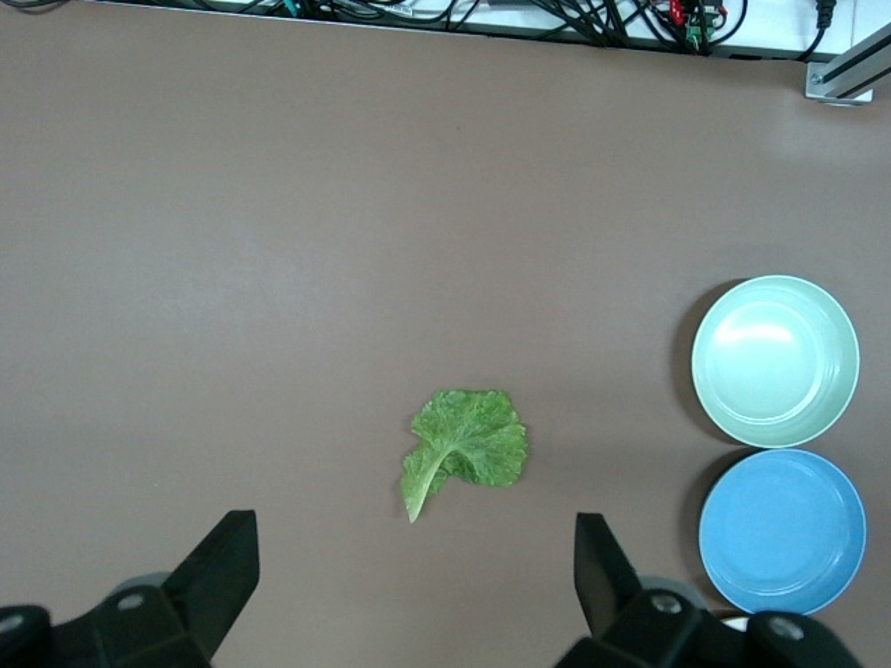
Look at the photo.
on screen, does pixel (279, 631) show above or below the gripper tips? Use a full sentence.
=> In the image, pixel (279, 631) is below the gripper tips.
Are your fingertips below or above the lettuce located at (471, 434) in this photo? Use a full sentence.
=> In the photo, the fingertips are below the lettuce located at (471, 434).
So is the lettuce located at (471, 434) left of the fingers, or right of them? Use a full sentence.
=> Relative to my fingers, the lettuce located at (471, 434) is on my right.
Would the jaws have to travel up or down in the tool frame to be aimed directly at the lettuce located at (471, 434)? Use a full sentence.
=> For pointing at the lettuce located at (471, 434), the required vertical shift in the gripper frame is down.
